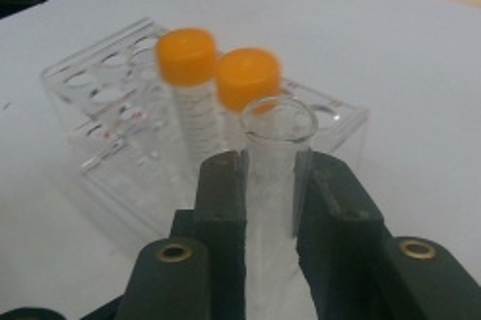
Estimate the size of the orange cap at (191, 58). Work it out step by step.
Physical size ≈ 1.9 cm
Edge pixels: (158, 58), (216, 58)
Size in the image = 216 - 158 = 58 px
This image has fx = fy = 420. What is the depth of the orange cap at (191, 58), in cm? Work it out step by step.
Depth = focal length * physical size / size in the image = 420 * 1.9 / 58 = 13.8 cm
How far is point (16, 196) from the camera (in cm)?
26.9
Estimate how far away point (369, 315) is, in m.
0.078
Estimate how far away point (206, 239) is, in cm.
7.7
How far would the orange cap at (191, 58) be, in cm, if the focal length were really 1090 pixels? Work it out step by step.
Depth = focal length * physical size / size in the image = 1090 * 1.9 / 58 = 35.7 cm
